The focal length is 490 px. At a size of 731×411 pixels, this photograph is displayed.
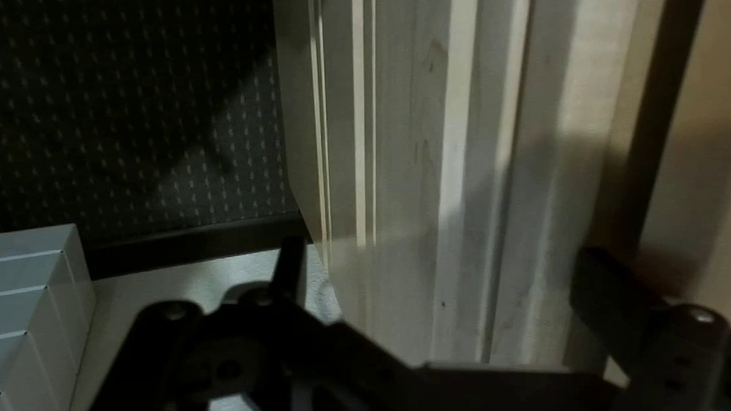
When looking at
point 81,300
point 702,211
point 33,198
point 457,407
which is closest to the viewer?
point 457,407

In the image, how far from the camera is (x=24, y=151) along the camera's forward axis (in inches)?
30.43

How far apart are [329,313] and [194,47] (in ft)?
1.53

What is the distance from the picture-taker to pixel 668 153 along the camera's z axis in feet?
0.44

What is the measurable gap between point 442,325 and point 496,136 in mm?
122

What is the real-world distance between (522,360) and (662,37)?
117mm

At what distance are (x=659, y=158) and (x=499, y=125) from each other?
50 mm

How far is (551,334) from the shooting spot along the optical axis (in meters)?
0.18

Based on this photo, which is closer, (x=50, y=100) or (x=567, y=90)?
(x=567, y=90)

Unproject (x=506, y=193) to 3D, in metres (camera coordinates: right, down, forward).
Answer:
(0.051, -0.004, 0.178)

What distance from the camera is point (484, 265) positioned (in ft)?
0.66

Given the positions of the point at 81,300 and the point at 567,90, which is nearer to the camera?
the point at 567,90

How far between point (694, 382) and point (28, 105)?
89.5cm

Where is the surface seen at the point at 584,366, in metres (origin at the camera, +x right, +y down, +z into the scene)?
(0.079, 0.058, 0.179)

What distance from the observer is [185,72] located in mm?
782

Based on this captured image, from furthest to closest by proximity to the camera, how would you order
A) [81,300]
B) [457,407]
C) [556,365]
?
[81,300], [556,365], [457,407]

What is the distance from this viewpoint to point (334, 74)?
1.361 feet

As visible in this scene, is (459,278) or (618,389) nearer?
(618,389)

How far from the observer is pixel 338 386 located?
0.08 meters

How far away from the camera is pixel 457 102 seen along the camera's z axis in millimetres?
210

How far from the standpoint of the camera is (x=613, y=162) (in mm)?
150

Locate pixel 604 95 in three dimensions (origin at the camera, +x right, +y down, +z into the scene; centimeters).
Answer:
(6.8, -3.1, 14.0)
